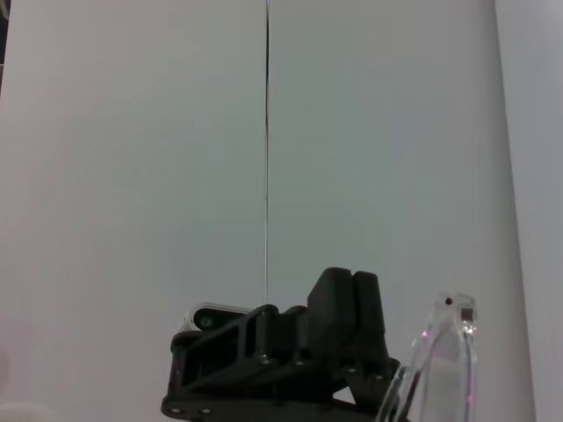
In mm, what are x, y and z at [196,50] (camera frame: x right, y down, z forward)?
(-140, -250, 828)

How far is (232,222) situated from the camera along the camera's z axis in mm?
768

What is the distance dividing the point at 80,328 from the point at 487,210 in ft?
1.961

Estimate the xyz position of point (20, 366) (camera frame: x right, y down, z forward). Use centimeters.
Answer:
(-34.9, 20.2, 70.4)

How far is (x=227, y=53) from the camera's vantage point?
2.720 ft

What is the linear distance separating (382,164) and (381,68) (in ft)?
0.518

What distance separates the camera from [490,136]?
0.817m

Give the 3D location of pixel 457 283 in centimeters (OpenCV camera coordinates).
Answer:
(24.3, 10.2, 76.3)

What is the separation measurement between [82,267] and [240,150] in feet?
0.908

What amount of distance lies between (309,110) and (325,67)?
7.7cm

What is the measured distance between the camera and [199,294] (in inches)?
29.11

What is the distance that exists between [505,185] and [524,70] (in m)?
0.166

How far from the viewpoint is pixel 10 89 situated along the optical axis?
798 millimetres

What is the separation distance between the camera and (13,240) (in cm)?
74.3

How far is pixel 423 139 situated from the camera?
0.812 meters

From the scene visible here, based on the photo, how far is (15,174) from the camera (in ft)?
2.513

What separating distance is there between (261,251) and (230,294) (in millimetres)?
74

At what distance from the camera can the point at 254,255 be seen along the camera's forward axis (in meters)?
0.758
